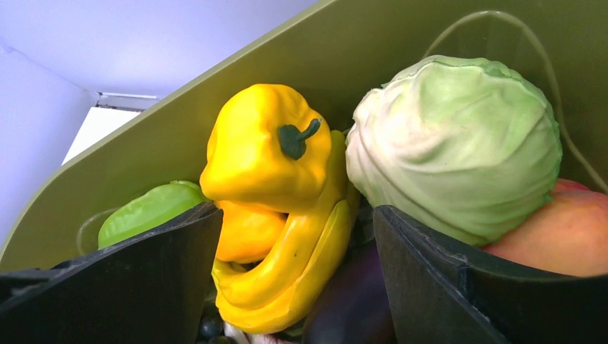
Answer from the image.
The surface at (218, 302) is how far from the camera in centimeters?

25.1 cm

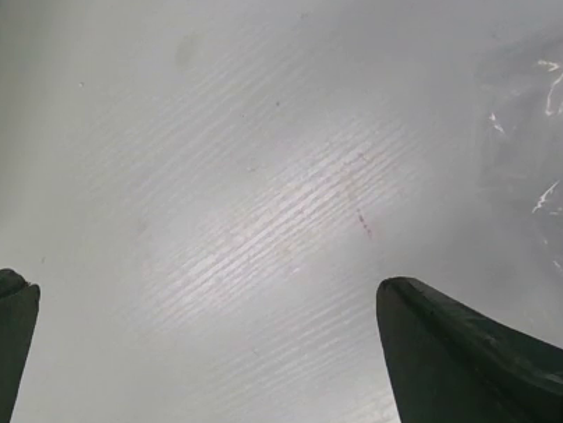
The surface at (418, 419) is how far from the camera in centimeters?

12.7 cm

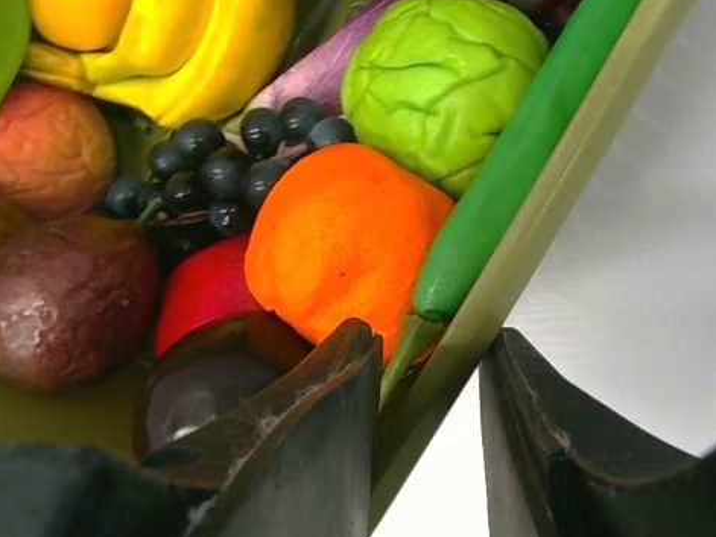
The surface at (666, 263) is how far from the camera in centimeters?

26.3 cm

